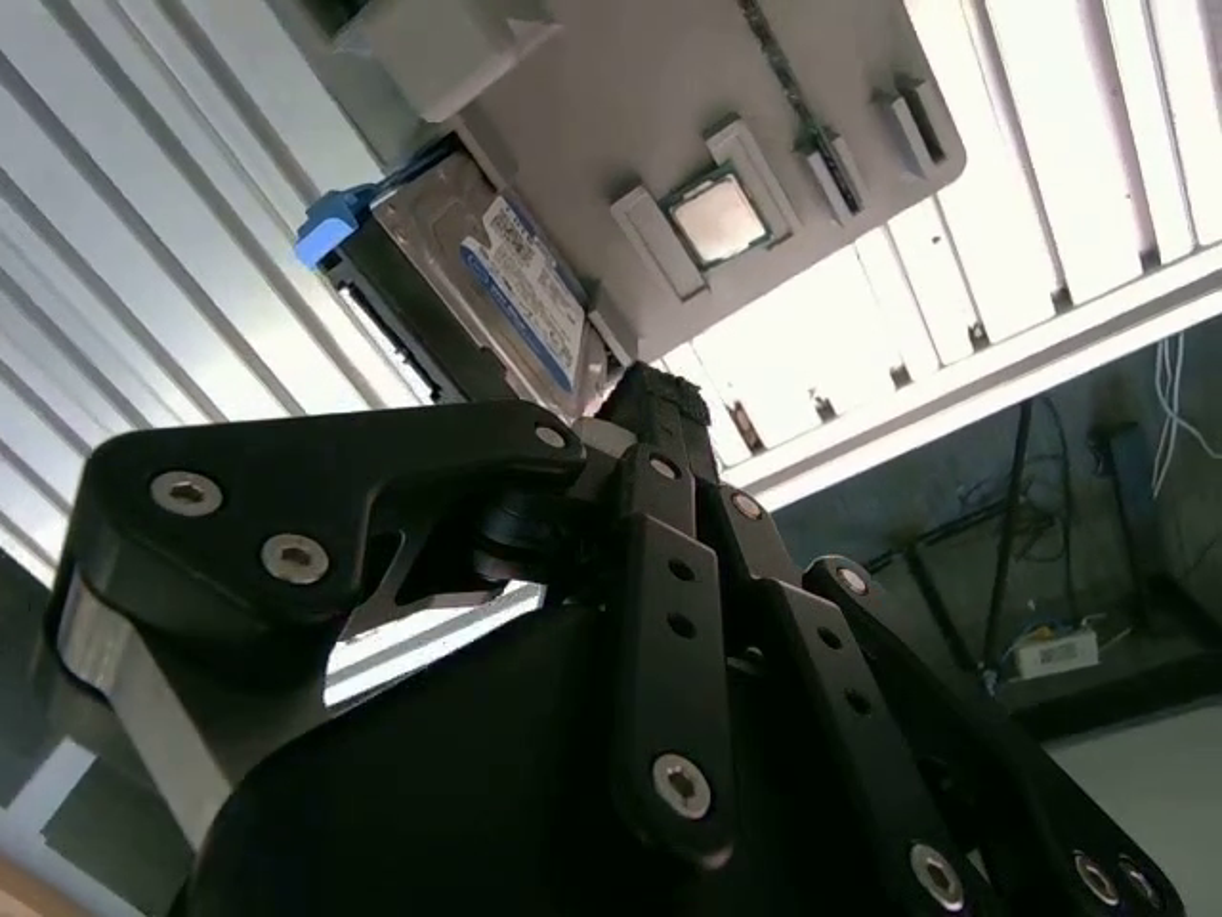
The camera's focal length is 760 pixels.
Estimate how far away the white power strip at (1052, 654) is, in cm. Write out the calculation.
Physical size ~ 15.9 cm
Opposite edges: (1017, 662), (1096, 645)
Size in the image = sqrt((1096 - 1017)**2 + (662 - 645)**2) = 81 px
Distance = focal length * physical size / size in the image = 760 * 15.9 / 81 = 149.2 cm
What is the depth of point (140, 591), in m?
0.071
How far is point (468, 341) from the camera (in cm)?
20.7
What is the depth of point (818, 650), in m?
0.095
